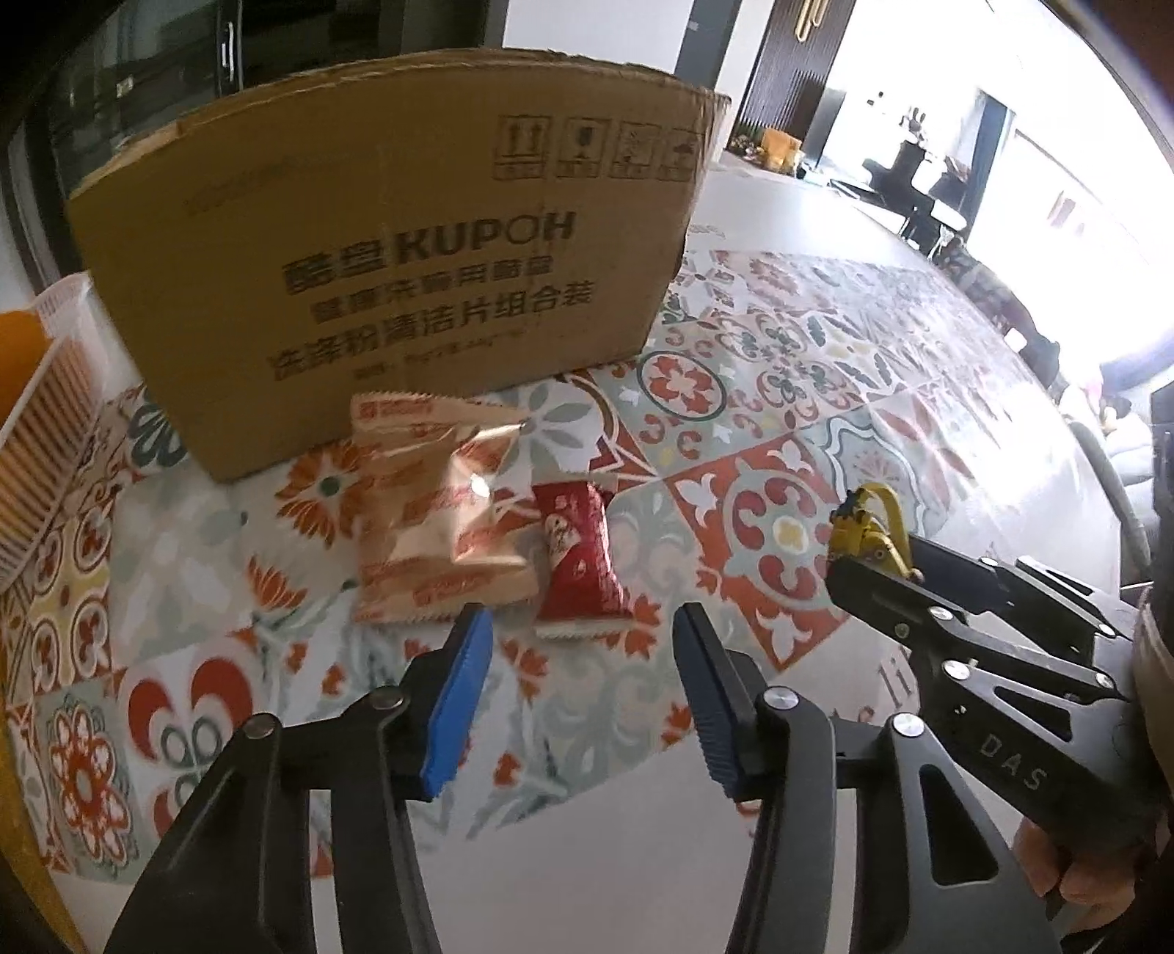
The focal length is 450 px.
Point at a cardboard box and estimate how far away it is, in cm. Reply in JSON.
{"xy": [462, 223], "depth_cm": 12.3}
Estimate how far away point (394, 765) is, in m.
0.063
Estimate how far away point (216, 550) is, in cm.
14.6
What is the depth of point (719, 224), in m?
0.382
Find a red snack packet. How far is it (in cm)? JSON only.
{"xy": [585, 597], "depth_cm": 15.0}
